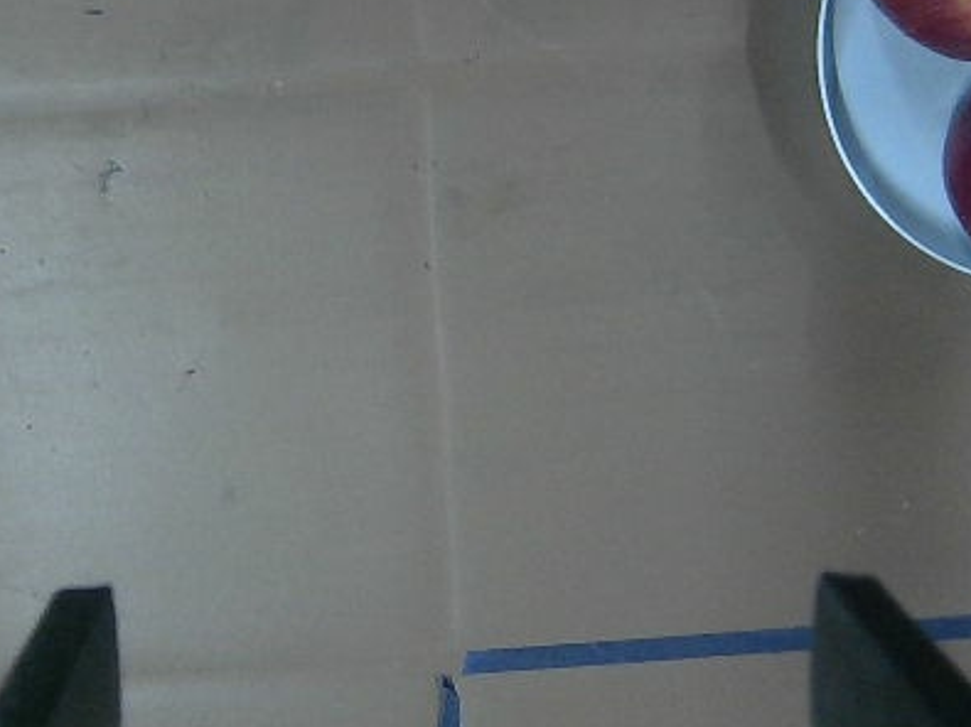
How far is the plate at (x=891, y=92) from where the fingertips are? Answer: Estimated at 329 millimeters.
